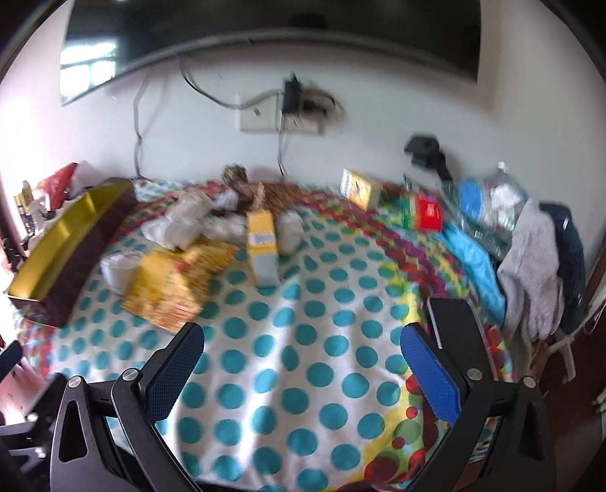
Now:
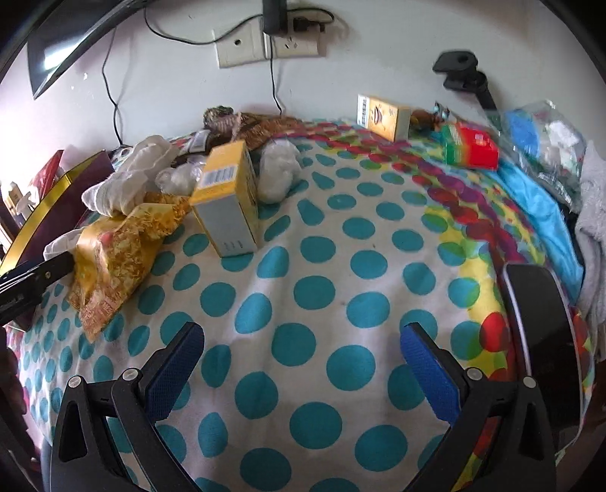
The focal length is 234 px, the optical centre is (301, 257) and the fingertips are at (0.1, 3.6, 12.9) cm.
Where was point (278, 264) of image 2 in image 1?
[296, 293]
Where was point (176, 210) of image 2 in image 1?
[228, 254]
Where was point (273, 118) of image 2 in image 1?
[282, 189]
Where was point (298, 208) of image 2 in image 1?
[303, 260]
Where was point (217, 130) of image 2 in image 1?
[244, 194]
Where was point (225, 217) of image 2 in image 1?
[266, 264]
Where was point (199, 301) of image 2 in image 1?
[246, 312]
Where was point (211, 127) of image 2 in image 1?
[238, 191]
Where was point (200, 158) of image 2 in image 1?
[233, 216]
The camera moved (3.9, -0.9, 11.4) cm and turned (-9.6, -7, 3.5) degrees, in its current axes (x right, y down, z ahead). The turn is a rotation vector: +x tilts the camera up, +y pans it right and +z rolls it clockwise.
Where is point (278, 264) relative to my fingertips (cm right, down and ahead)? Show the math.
In image 1: (296, 293)
Lens distortion: small
Corrected for the turn = (296, 293) rotated by (9.6, 7, -3.5) degrees = (326, 253)
Parallax in x = 326 - 278 = 48 px
Pixels from centre = 326 - 301 = 25 px
Depth = (focal length × move right - pixels from centre × move ahead) / parallax = (234 × 3.9 - 25 × 11.4) / 48 = (912.6 - 285) / 48 = 627.6 / 48 = 13.1 cm
Right of the camera = (x - centre x) × depth / focal length = (278 - 301) × 13.1 / 234 = -1.3 cm
Down from the camera = (y - centre y) × depth / focal length = (264 - 257) × 13.1 / 234 = 0.4 cm
From the fingertips = (right, down, depth) - fingertips = (-1.3, 0.4, 13.1) - (0.1, 3.6, 12.9) = (-1.4, -3.2, 0.2) cm
Is that point where the fingertips would close? no
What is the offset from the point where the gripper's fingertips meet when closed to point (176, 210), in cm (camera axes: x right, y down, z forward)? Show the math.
In image 1: (228, 254)
Lens distortion: too large to triangulate
Estimated depth ≈ 15.8 cm
Right of the camera ≈ -9.6 cm
Down from the camera ≈ -3.5 cm
From the fingertips = (right, down, depth) - fingertips = (-9.6, -3.5, 15.8) - (0.1, 3.6, 12.9) = (-9.7, -7.1, 2.9) cm
Is that point where the fingertips would close? no
